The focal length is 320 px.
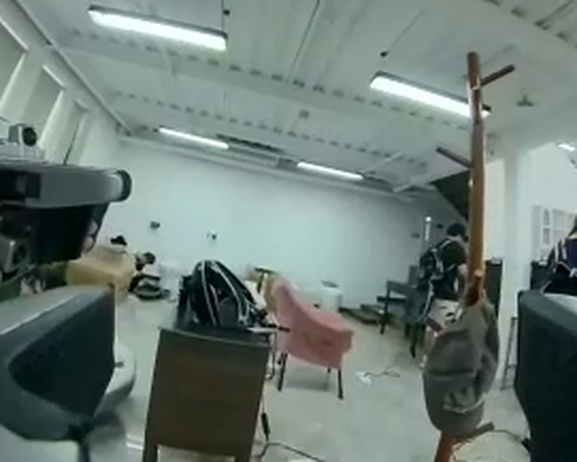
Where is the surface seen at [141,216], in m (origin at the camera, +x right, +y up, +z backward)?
(-2.387, 0.166, -5.077)

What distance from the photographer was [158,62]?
3.110 meters

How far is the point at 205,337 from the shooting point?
4.653 ft

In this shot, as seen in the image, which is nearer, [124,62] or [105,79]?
[124,62]

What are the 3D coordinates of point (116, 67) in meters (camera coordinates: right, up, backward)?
(-2.257, 1.973, -3.465)

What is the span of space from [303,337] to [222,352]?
4.734 feet

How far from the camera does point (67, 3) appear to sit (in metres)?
2.268

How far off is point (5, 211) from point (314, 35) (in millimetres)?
2725

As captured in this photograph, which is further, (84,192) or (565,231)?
(565,231)

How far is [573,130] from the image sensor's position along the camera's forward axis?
102.90 inches

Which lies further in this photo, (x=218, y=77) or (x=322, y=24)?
(x=218, y=77)

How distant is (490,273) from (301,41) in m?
3.569

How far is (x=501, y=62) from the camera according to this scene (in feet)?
7.249

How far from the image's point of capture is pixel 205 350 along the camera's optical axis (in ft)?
4.637

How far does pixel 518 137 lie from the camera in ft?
10.776

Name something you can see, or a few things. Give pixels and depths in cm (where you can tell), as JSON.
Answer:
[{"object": "cap", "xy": [463, 373]}, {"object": "stand", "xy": [475, 220], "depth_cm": 66.1}]

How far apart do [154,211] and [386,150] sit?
3872mm

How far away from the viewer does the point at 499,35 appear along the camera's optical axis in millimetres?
1674
